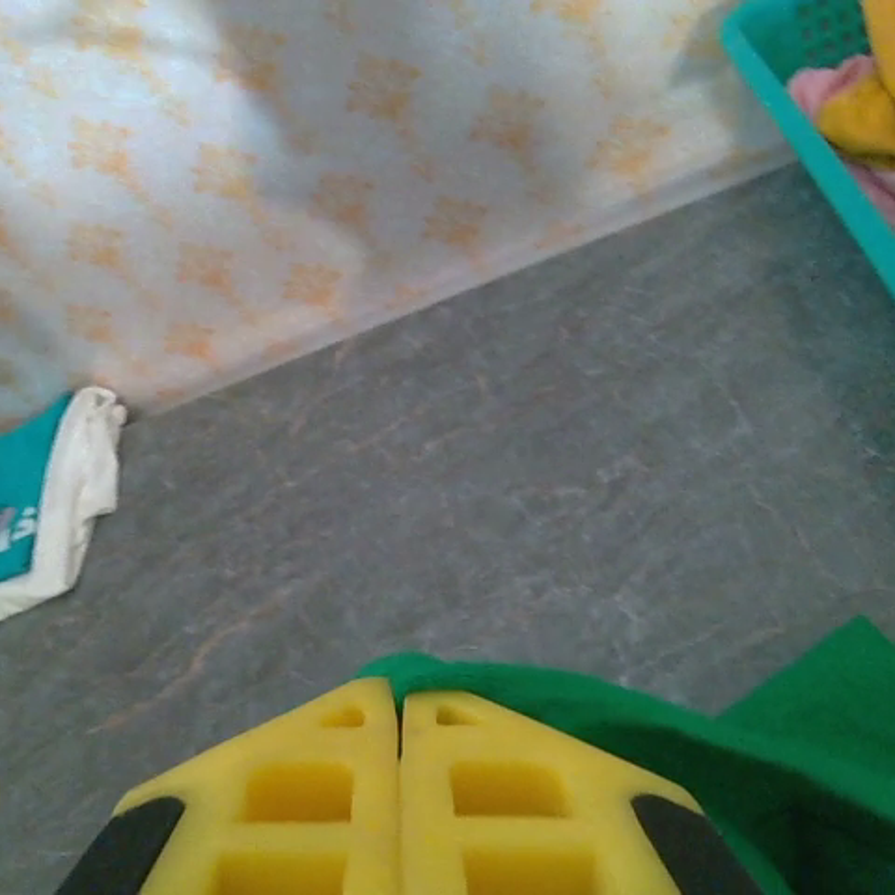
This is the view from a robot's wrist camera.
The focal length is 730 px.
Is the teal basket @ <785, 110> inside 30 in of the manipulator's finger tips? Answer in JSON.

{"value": true}

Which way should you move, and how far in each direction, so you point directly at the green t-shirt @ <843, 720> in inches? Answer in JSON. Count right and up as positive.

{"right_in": 7, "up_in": -6}

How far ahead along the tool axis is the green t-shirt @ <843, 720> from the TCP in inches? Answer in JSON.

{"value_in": 6}

